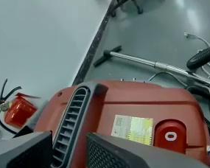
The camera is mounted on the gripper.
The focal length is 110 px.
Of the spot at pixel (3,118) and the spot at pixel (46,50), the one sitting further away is the spot at pixel (46,50).
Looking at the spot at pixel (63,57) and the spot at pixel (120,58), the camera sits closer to the spot at pixel (63,57).
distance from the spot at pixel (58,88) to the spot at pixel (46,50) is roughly 24.7 cm
